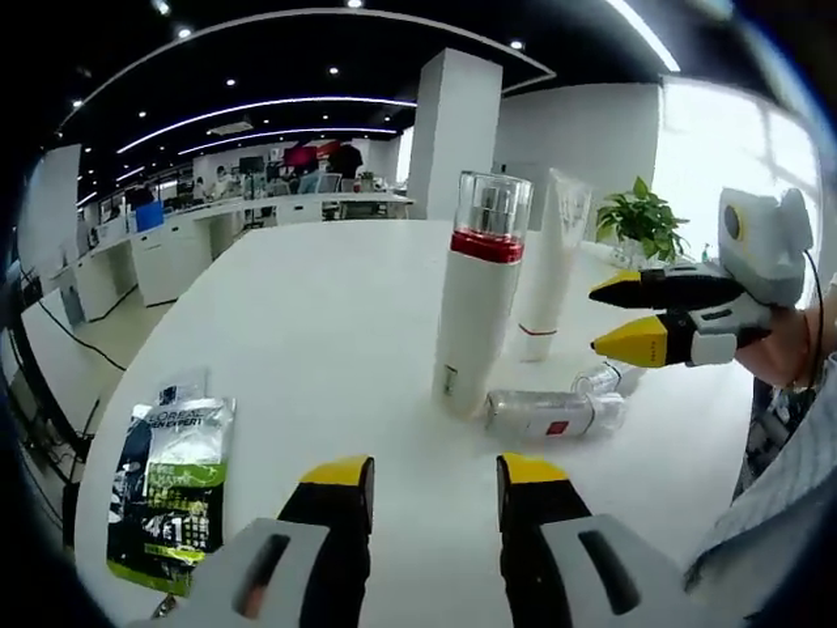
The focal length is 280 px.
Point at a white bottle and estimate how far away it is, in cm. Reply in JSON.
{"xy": [492, 212], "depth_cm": 14.1}
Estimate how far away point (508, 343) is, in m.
0.30
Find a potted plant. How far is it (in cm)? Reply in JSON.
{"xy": [641, 219], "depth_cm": 71.4}
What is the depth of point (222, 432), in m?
0.15
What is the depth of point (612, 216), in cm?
84.4
